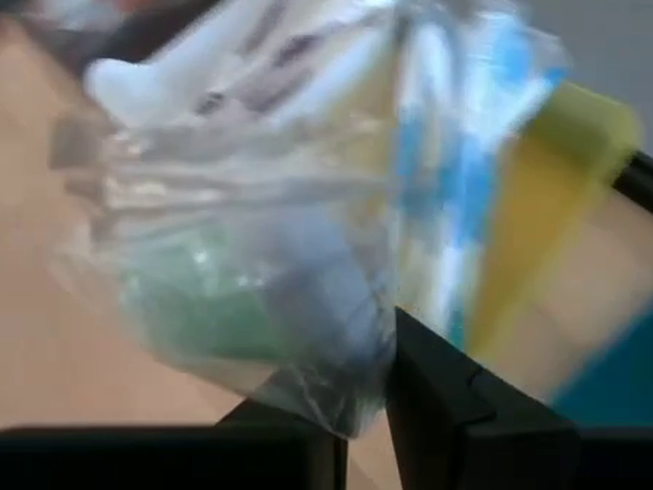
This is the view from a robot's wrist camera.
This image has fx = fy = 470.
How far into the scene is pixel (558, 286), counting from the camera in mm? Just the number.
293
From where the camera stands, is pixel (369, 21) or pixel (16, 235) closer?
pixel (369, 21)
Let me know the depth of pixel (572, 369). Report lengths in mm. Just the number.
273
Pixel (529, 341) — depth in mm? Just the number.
283
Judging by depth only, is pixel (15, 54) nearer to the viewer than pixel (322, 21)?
no
